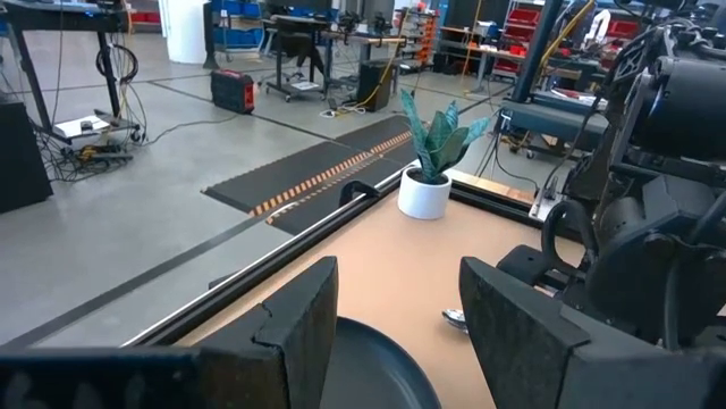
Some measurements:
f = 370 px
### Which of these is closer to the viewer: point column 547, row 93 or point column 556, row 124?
Point column 556, row 124 is closer to the camera.

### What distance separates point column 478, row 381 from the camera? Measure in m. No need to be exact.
Close to 0.4 metres.

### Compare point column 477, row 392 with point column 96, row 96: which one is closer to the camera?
The nearer one is point column 477, row 392.

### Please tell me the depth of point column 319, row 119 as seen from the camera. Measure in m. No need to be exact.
Maybe 4.1 metres.

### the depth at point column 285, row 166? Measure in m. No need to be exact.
Point column 285, row 166 sits about 3.0 metres away.

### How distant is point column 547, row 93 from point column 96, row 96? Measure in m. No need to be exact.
Roughly 4.3 metres in a straight line.

